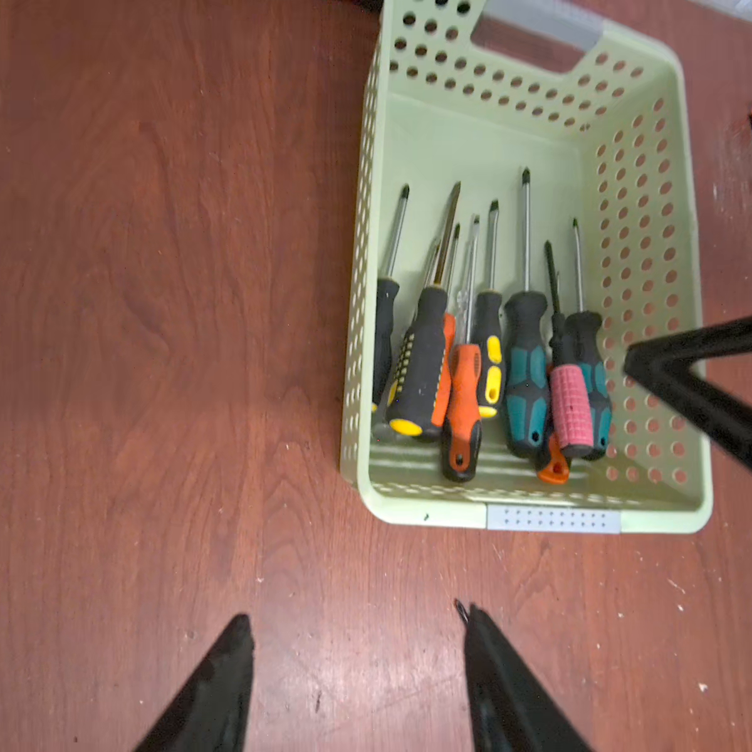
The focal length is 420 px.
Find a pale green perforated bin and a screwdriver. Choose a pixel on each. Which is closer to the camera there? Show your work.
Pale green perforated bin: pixel (466, 113), depth: about 33.9 cm
Screwdriver: pixel (529, 304), depth: about 30.7 cm
Compare the depths: 30.7 < 33.9
Closer to the camera: screwdriver
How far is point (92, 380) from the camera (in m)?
0.247
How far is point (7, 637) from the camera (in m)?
0.218
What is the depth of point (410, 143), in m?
0.324
